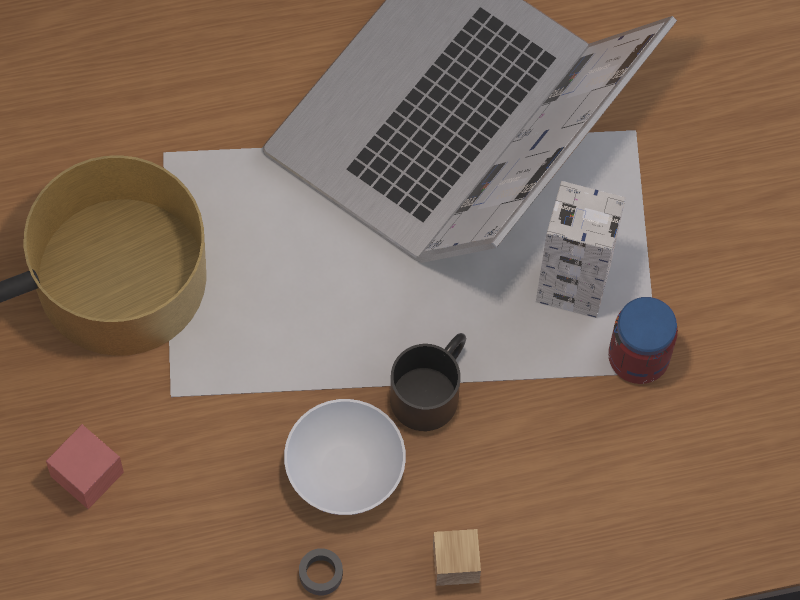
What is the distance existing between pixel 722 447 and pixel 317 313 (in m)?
0.48

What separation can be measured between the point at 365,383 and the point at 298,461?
0.407 ft

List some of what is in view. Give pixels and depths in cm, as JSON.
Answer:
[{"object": "laptop", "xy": [453, 118], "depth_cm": 337.1}]

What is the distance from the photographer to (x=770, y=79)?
11.193 feet

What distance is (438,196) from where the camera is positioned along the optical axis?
333.6 centimetres

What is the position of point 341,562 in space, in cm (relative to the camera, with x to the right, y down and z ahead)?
(-6.4, 28.8, 317.1)

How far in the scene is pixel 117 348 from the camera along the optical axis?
10.659ft

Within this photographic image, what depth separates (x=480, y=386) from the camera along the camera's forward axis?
128.63 inches

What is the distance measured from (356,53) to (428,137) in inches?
5.40

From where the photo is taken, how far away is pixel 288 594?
3.18 m

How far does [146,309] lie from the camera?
3.29 metres

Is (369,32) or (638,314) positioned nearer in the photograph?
(638,314)

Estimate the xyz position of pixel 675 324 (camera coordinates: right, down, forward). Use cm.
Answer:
(30.3, 2.7, 318.4)

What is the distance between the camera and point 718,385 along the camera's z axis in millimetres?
3272

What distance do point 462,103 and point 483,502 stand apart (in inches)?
19.01

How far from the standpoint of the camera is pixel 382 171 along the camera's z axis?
3346mm

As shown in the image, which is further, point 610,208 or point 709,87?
point 709,87

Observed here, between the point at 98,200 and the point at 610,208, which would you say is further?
the point at 98,200
